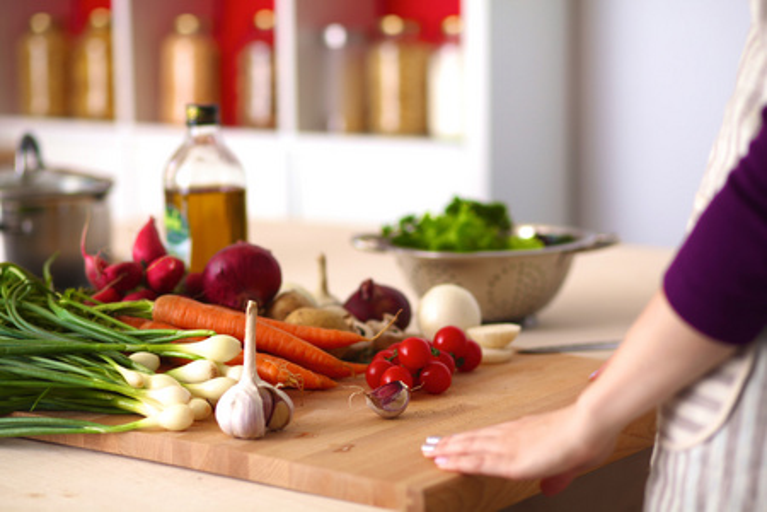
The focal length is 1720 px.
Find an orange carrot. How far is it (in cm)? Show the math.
Location: (237, 328)
Edges: (155, 301), (357, 372)
Span in the image = √((357 - 155)² + (372 - 301)²) = 214 px
Real span ≈ 16.5 cm
Distance = focal length · real span / span in the image = 1720 · 16.5 / 214 = 132.6 cm
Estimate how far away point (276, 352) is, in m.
1.314
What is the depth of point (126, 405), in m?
1.213
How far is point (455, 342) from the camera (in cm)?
133.6
